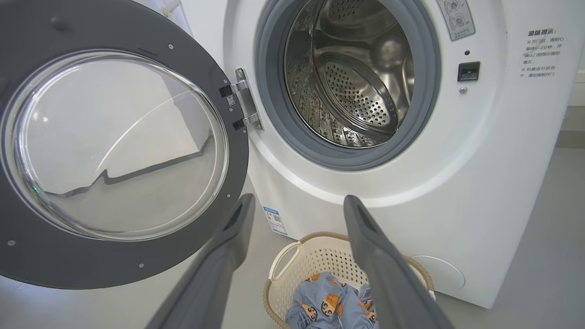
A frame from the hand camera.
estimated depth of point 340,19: 556 millimetres
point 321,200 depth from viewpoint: 503 millimetres
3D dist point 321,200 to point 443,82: 317 millimetres
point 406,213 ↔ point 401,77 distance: 376 millimetres
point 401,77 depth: 577 millimetres
